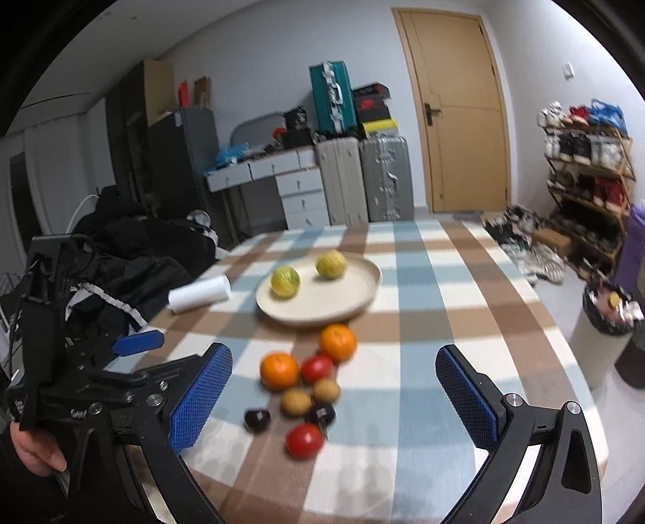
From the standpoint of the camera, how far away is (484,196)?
210.0 cm

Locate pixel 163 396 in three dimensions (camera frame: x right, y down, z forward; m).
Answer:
(-0.057, 0.040, 0.061)

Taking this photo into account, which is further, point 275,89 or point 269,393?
point 275,89

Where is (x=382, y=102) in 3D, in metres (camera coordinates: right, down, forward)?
(0.382, -1.378, 1.543)

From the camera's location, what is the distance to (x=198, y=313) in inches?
16.06

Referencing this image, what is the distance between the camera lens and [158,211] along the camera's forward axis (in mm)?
2011

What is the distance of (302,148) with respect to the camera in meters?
1.688

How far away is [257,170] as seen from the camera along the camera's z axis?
1759mm

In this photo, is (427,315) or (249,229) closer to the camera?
(427,315)

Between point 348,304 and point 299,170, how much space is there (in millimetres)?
1670

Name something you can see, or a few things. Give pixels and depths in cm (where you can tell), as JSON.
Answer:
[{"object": "cream plate", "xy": [323, 304], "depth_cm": 36.9}, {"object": "bin", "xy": [609, 319]}, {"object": "white paper roll", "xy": [200, 297], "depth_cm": 41.5}]

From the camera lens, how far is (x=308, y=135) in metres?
1.680

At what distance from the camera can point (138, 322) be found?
56.2 cm

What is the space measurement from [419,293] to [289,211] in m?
1.734

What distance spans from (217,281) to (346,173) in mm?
1533

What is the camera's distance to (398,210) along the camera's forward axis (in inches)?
69.94

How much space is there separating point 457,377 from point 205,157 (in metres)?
2.475

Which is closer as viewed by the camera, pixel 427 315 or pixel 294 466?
pixel 294 466
